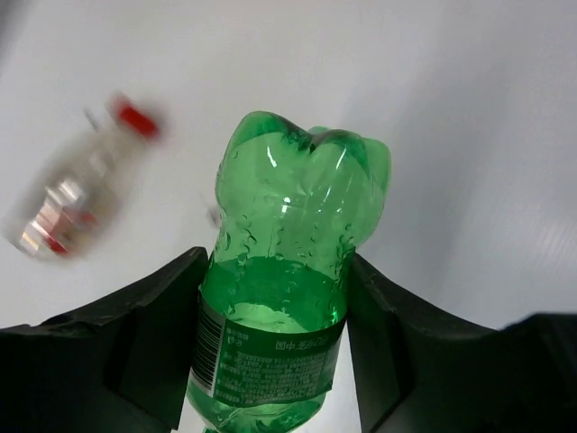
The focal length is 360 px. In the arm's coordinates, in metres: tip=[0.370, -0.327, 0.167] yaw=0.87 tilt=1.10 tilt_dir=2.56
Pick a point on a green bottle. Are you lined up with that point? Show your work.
Green bottle: at (301, 193)
Going straight down, the gripper lands at: (274, 259)
Gap right in the picture ≈ 0.018 m
Gap up in the picture ≈ 0.018 m
Picture right, in the arm's axes = (cos(yaw), sin(yaw)) = (cos(0.87), sin(0.87)) = (0.645, 0.764)
Picture up, in the arm's axes = (-sin(yaw), cos(yaw)) = (-0.764, 0.645)
Move = gap right × picture right + gap up × picture up = 0.018 × (0.645, 0.764) + 0.018 × (-0.764, 0.645) = (-0.002, 0.025) m
New position = tip + move = (0.370, -0.327) + (-0.002, 0.025) = (0.368, -0.302) m
Distance to move = √((-0.002)² + 0.025²) = 0.025 m
Lined up (within 0.02 m)? 0.025 ≥ 0.02, so no
